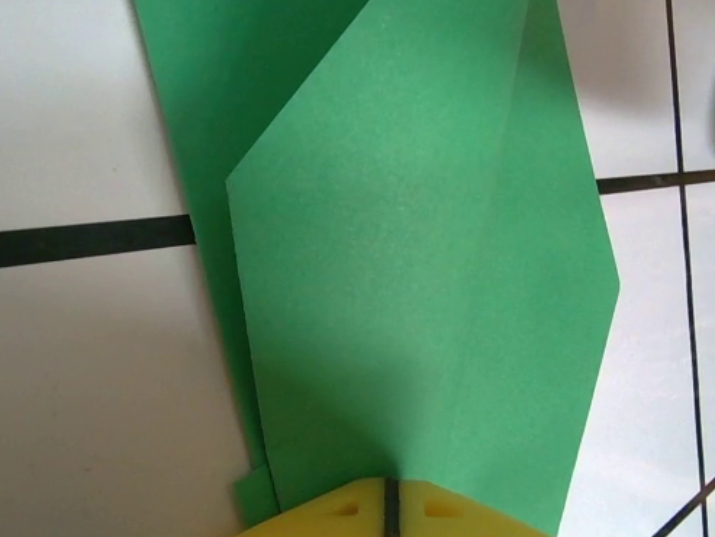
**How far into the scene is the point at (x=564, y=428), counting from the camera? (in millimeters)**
124 mm

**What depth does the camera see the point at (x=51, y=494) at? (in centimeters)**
6.6 cm

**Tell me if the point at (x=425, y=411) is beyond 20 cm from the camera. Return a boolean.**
false

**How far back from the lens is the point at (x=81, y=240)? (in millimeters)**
70 mm

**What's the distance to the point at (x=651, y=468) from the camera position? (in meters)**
0.154 m

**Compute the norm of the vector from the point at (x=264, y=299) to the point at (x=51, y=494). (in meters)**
0.035 m

